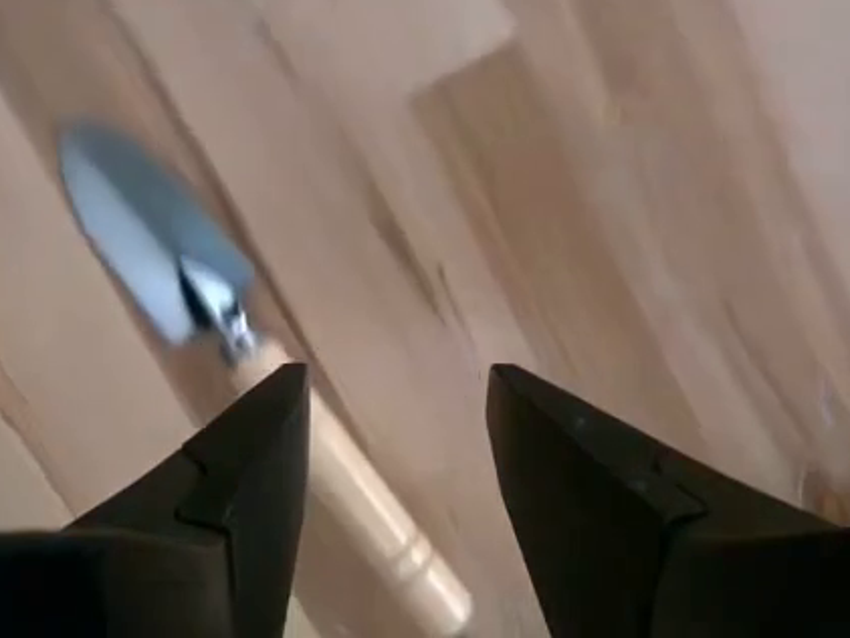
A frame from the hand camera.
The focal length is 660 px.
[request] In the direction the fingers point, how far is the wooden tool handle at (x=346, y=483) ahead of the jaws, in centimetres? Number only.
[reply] 6.0
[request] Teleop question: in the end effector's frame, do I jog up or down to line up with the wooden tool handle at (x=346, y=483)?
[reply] down
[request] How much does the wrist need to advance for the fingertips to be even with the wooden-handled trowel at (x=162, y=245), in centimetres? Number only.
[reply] 8.7
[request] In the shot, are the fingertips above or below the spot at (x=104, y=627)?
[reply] above
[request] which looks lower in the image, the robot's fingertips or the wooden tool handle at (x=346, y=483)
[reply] the wooden tool handle at (x=346, y=483)
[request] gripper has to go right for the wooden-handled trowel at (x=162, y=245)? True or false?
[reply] false
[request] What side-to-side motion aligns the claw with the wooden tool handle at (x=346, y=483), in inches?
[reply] left by 0.4
